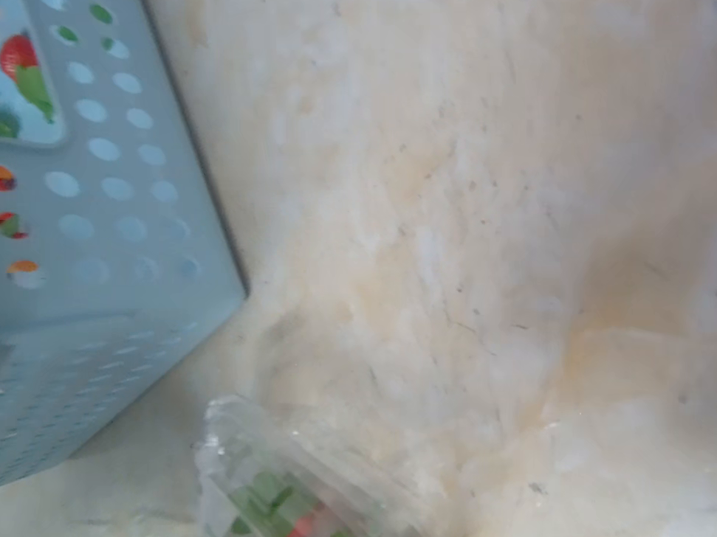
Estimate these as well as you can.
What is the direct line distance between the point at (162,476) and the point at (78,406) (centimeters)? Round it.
6cm
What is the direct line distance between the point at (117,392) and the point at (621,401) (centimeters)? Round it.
23cm
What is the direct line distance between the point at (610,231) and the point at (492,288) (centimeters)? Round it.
4cm
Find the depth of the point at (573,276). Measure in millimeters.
118mm
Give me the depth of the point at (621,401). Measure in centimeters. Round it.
11cm
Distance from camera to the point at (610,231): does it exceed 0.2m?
no
